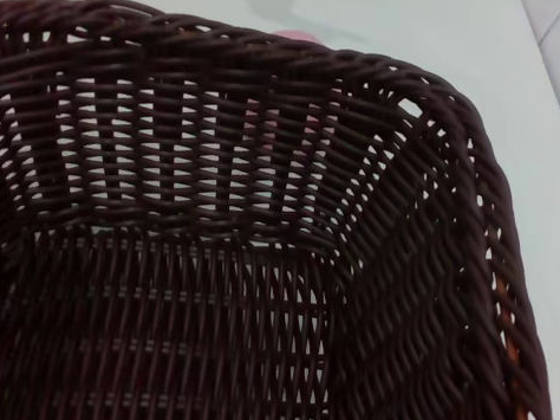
In three-dimensional space, how far apart are the surface at x=50, y=368 and the surface at x=144, y=251? Answer in cm.
Answer: 7.6 centimetres
how far between the surface at x=20, y=283 and the surface at x=239, y=389
Answer in cm.
Answer: 11.5 centimetres
What's the camera's distance to the surface at x=269, y=213? Answer in cm.
Answer: 39.0 centimetres
In this image, is the surface at x=75, y=233 over 90 centimetres away from the camera?
Answer: No
In three-dimensional space, how far apart are the surface at x=136, y=286 and the surface at x=269, y=213? Answer in cm.
Answer: 7.9 centimetres
Say the depth of the surface at x=136, y=286. Answer in cm.
Answer: 36.5 centimetres
In this picture, how far from the camera is the surface at x=239, y=389? Answer in cm.
Answer: 34.6 centimetres
